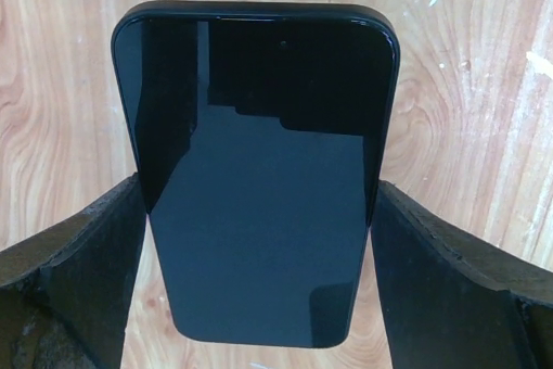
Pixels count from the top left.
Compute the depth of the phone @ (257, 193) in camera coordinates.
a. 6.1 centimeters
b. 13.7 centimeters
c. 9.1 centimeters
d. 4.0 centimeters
b.
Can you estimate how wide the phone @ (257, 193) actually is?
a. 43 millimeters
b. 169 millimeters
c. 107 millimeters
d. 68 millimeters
d.
